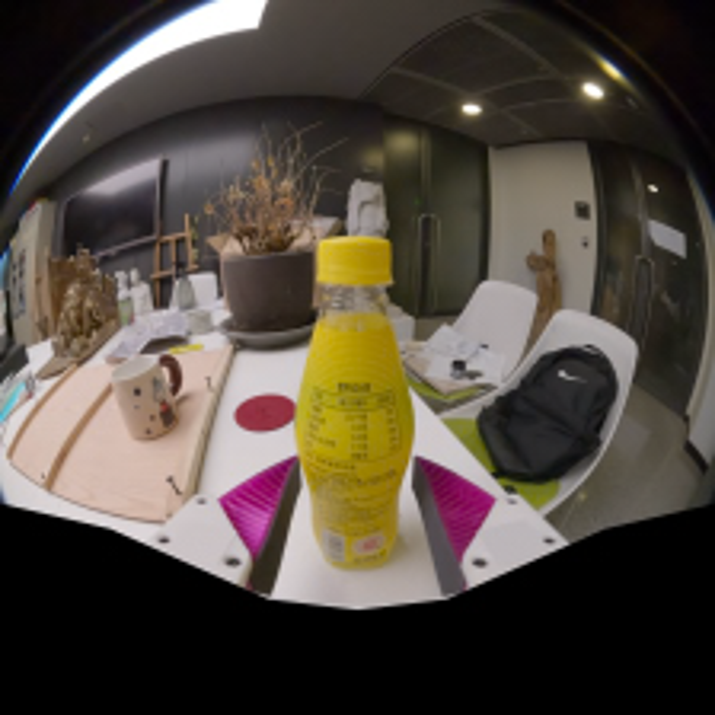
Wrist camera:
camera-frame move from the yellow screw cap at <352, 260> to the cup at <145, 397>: 272 mm to the left, 89 mm down and 177 mm forward
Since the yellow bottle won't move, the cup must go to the right in the image to meet it.
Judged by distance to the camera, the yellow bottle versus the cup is closer.
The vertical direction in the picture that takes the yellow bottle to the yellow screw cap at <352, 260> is up.
